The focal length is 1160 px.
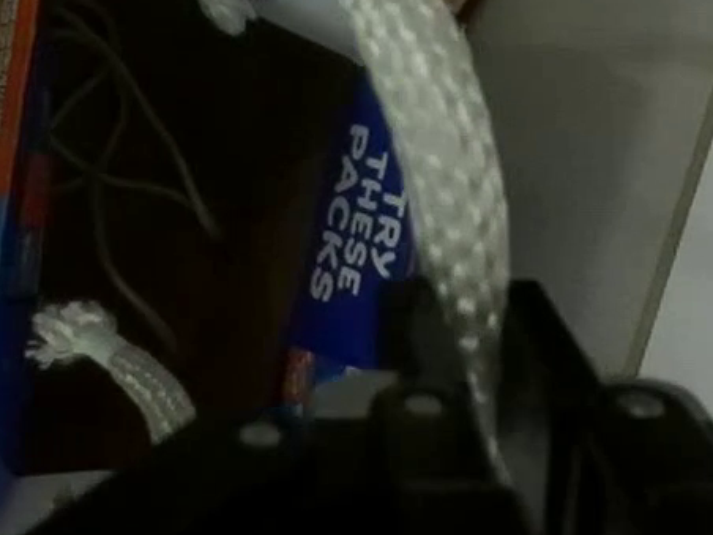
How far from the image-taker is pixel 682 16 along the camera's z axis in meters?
0.531

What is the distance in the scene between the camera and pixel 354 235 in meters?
0.489

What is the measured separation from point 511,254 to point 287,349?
0.140 m

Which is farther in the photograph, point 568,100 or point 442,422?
point 568,100

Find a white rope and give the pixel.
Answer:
(418, 41)

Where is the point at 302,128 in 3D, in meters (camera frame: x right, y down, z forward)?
(-0.030, -0.076, 0.624)

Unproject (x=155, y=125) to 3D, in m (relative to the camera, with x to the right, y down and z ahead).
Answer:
(-0.108, -0.076, 0.609)

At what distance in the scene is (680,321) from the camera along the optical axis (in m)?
0.488

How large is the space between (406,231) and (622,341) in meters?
0.123

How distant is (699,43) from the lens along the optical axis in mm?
517

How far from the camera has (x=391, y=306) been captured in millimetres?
160

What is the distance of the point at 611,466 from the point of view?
12.2 cm

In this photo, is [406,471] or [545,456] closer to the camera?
[406,471]

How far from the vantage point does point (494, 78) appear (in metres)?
0.662

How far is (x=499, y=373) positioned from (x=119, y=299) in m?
0.489

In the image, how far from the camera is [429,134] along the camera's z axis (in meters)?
0.154

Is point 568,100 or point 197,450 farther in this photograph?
point 568,100

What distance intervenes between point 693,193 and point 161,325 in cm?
29.2
